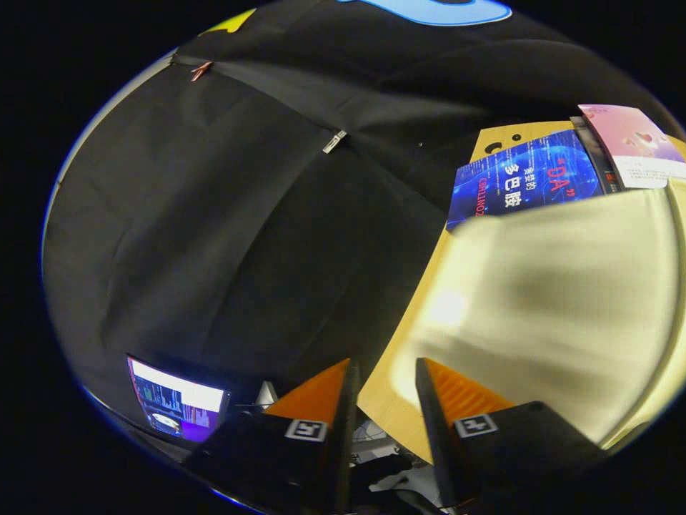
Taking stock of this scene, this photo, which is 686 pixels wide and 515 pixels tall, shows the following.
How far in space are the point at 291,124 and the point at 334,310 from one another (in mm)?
700

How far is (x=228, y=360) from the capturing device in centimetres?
61.2

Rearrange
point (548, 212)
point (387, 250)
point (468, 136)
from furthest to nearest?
point (387, 250) → point (468, 136) → point (548, 212)

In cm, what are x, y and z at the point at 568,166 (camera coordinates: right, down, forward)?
(30.5, -15.9, 18.7)

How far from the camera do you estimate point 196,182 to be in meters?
0.540

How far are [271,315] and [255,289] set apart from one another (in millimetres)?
104

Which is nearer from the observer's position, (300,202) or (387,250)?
(300,202)

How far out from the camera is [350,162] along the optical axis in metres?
0.716

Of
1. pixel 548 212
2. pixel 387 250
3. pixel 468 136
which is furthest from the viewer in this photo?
pixel 387 250

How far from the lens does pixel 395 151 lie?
0.705 m

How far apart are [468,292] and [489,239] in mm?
106

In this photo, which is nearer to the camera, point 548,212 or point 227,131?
point 548,212

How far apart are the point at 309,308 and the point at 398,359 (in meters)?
0.369

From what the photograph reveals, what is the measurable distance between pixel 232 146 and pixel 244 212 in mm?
239

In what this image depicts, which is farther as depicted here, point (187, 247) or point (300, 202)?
point (300, 202)

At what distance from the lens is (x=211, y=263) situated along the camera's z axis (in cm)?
58.7

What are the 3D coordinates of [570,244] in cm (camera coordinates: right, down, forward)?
(27.5, -2.3, 18.6)

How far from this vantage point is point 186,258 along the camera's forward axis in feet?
1.814

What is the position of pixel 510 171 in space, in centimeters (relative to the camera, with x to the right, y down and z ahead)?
(27.3, -17.5, 29.6)

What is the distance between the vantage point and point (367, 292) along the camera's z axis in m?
0.780

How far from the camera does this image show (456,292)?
14.06 inches

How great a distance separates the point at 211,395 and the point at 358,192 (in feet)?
2.960

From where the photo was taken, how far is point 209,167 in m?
0.549
